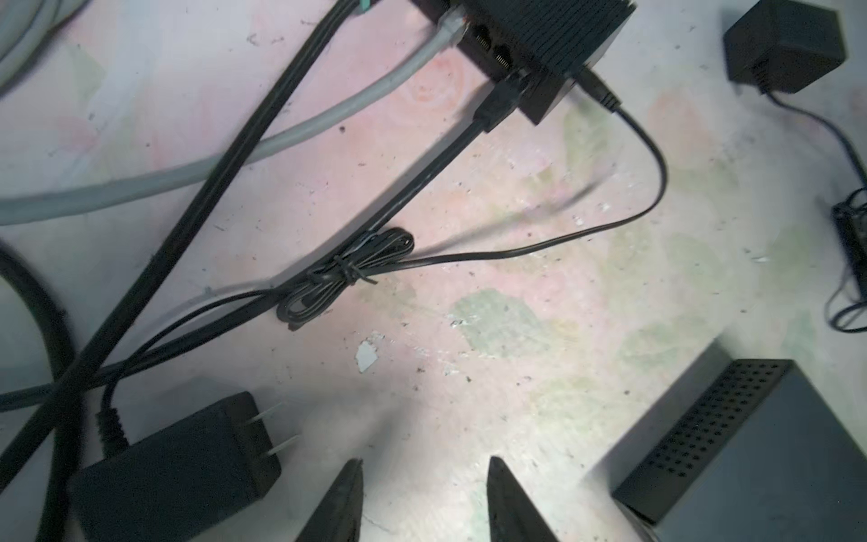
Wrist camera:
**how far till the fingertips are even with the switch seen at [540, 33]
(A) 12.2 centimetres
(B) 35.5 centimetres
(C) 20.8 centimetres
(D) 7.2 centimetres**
A

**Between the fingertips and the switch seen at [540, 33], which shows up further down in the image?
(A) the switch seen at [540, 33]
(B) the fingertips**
B

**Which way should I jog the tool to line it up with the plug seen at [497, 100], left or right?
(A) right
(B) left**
A

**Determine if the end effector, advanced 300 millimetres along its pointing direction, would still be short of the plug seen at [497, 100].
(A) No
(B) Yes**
A

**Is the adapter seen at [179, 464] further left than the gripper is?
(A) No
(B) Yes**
B

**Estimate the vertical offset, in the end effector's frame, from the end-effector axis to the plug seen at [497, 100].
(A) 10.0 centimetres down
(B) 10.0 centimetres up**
B

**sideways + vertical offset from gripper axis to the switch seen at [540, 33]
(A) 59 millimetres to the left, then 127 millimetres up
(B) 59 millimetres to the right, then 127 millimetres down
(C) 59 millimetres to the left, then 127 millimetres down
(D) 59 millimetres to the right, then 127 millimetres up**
D

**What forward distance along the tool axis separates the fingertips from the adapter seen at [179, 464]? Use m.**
0.007 metres

